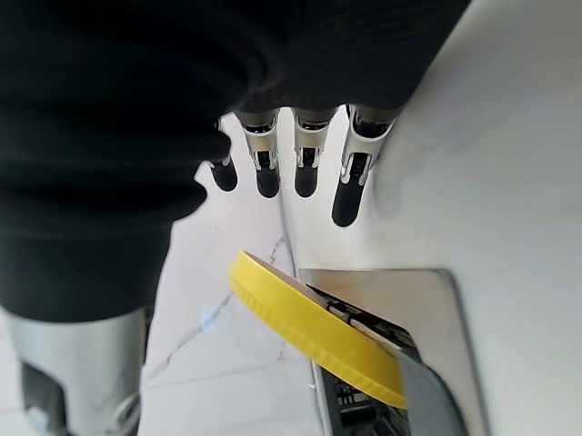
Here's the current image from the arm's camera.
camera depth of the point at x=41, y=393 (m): 0.055
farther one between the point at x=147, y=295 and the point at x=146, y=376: point at x=146, y=376
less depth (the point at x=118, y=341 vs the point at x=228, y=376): point at x=118, y=341
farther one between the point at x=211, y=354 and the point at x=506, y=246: point at x=211, y=354
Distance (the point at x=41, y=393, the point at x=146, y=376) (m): 0.604
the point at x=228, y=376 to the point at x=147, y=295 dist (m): 0.580
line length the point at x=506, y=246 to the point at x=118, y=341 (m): 0.097
